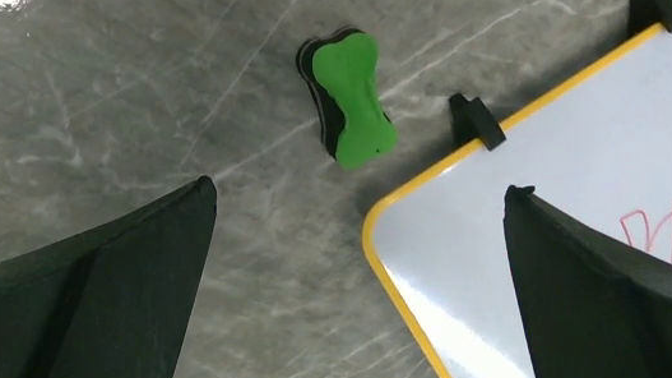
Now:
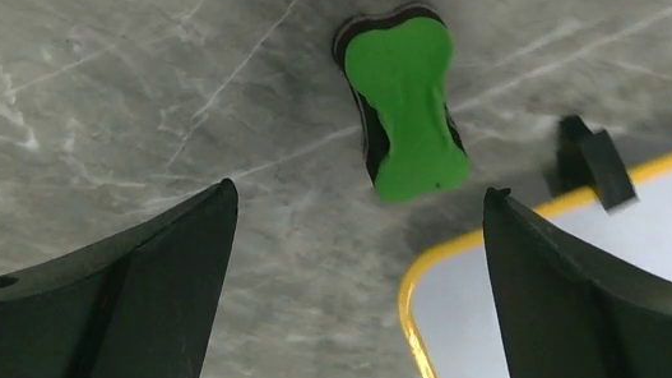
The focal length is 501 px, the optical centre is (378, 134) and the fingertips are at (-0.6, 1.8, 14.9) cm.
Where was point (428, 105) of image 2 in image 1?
[366, 92]
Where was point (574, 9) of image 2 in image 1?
[445, 22]
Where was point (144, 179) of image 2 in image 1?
[161, 180]
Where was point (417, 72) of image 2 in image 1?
[358, 70]
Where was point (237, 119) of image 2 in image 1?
[232, 122]
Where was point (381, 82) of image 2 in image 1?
[336, 79]
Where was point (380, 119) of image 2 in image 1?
[337, 104]
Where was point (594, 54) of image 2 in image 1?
[462, 50]
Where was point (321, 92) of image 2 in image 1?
[290, 95]
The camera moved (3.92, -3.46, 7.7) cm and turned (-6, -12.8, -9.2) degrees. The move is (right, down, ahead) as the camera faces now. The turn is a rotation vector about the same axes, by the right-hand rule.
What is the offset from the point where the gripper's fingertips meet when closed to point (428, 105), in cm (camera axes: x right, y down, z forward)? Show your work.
Same point in image 1: (366, 92)
Lens distortion: small
Corrected for the turn = (366, 92) rotated by (6, 12.8, 9.2) degrees = (491, 45)
Shift in x = 491 − 428 = 63 px
Pixels from centre = 491 − 378 = 113 px
Depth = (focal length × move right − pixels from centre × move ahead) ÷ shift = (501 × 3.92 − 113 × 7.7) ÷ 63 = (1963.92 − 870.1) ÷ 63 = 1093.82 ÷ 63 = 17.4 cm
Right of the camera = (x − centre x) × depth ÷ focal length = (428 − 378) × 17.4 ÷ 501 = 1.7 cm
Down from the camera = (y − centre y) × depth ÷ focal length = (105 − 134) × 17.4 ÷ 501 = -1.0 cm
From the fingertips = (right, down, depth) − fingertips = (1.7, -1.0, 17.4) − (-0.6, 1.8, 14.9) = (2.3, -2.8, 2.5) cm
Would closing now pinch that exact spot? no
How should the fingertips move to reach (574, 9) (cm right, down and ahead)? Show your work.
Same point in image 1: (445, 22)
Lens distortion: small
Corrected for the turn = (445, 22) rotated by (6, 12.8, 9.2) degrees = (592, -21)
Shift in y = -21 − 9 = -30 px
Pixels from centre = -21 − 134 = -155 px
Depth = (focal length × move down − pixels from centre × move ahead) ÷ shift = (501 × (-3.46) − (-155) × 7.7) ÷ (-30) = (-1733.46 − (-1193.5)) ÷ (-30) = -539.96 ÷ (-30) = 18.0 cm
Right of the camera = (x − centre x) × depth ÷ focal length = (574 − 378) × 18.0 ÷ 501 = 7.0 cm
Down from the camera = (y − centre y) × depth ÷ focal length = (9 − 134) × 18.0 ÷ 501 = -4.5 cm
From the fingertips = (right, down, depth) − fingertips = (7.0, -4.5, 18.0) − (-0.6, 1.8, 14.9) = (7.6, -6.3, 3.1) cm
Would closing now pinch that exact spot? no
